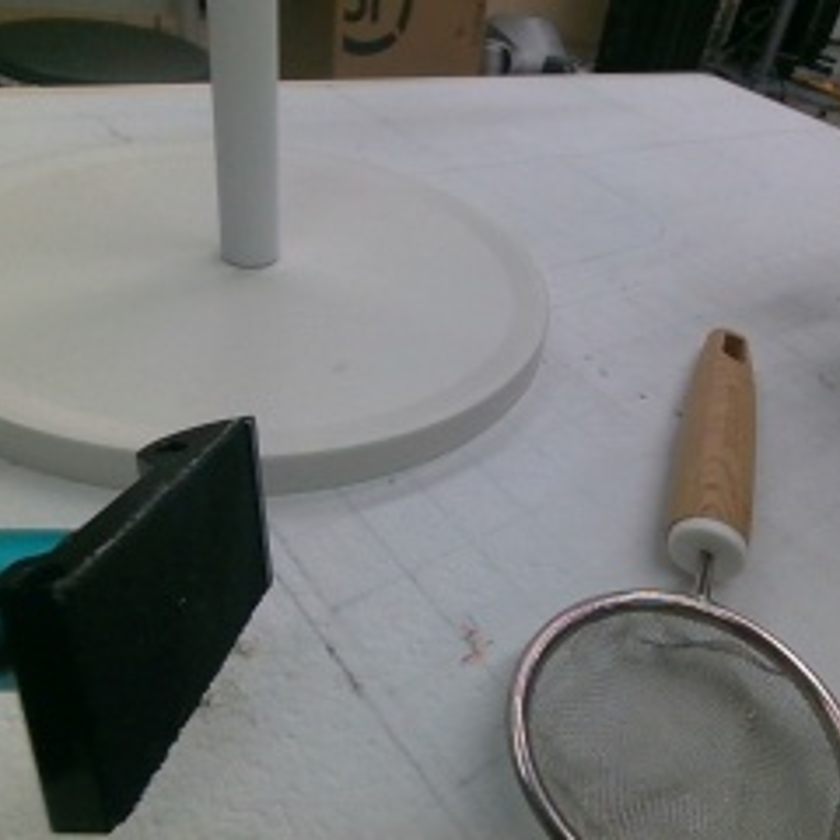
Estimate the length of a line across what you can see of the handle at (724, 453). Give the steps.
Real size ~ 2.1 cm
Endpoints: (680, 451), (754, 455)
Size in the image = sqrt((754 - 680)**2 + (455 - 451)**2) = 74 px
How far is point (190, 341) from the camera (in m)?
0.22
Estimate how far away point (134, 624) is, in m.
0.06
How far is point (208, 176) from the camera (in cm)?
30.2
